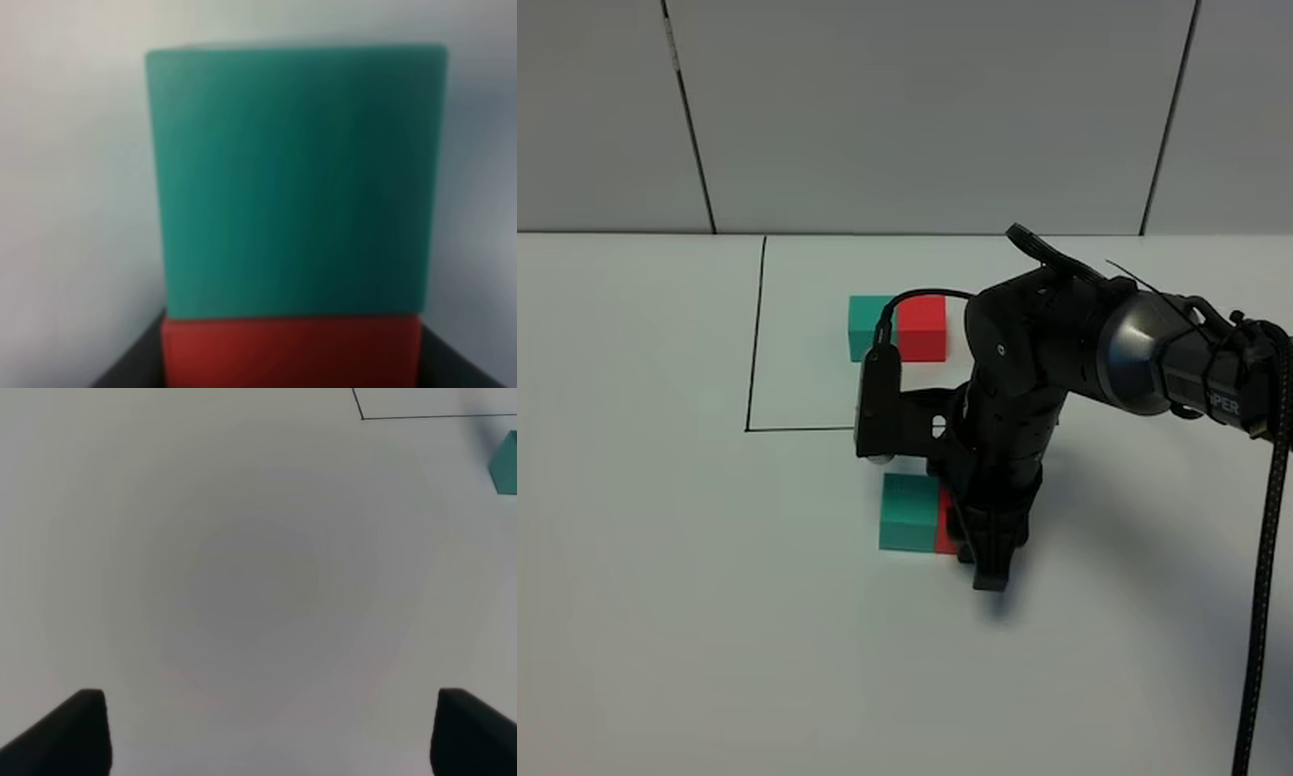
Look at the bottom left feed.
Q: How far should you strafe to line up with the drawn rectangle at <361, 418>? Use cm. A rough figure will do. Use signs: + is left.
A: -12
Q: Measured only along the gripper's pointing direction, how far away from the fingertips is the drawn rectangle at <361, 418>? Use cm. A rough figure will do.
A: 41
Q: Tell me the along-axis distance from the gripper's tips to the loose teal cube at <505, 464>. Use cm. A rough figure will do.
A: 34
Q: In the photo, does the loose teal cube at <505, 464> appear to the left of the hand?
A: Nope.
